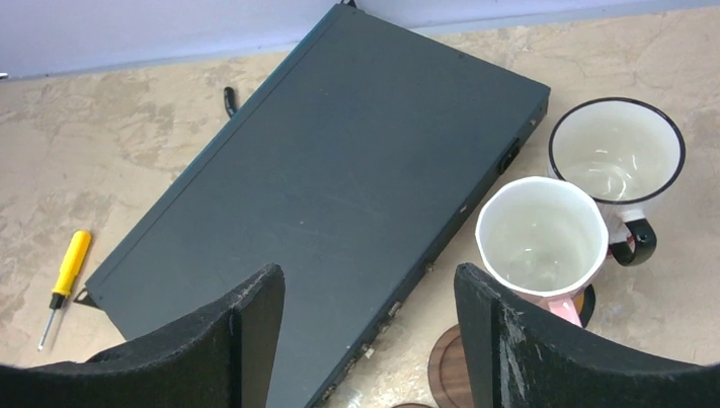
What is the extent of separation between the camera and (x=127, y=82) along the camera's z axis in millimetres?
688

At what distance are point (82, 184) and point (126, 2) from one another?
0.841ft

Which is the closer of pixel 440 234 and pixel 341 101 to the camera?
pixel 440 234

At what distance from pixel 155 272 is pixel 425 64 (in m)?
0.356

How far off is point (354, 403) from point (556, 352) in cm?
35.0

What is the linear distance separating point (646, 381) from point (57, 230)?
704 millimetres

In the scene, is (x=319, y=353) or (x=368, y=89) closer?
(x=319, y=353)

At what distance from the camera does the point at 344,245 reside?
404 mm

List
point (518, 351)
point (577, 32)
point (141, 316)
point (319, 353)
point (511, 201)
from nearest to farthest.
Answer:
point (518, 351) → point (511, 201) → point (319, 353) → point (141, 316) → point (577, 32)

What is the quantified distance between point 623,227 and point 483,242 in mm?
113

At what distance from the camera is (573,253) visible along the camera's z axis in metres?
0.322

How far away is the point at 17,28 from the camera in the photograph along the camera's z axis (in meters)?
0.702

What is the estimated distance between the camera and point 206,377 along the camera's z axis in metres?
0.080

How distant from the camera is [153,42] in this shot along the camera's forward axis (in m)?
0.680

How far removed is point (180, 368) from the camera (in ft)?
0.228

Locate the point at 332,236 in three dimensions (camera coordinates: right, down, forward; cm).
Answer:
(-2.5, 3.1, 41.3)

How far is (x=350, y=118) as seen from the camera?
46.5 cm

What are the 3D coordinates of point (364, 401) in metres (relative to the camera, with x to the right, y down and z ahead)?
(0.003, 0.175, 0.382)

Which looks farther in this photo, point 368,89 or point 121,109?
point 121,109

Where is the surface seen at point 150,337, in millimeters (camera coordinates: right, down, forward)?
(-41, 26, 86)

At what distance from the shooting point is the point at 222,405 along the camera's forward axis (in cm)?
8.7

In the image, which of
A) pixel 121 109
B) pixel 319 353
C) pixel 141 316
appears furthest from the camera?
pixel 121 109
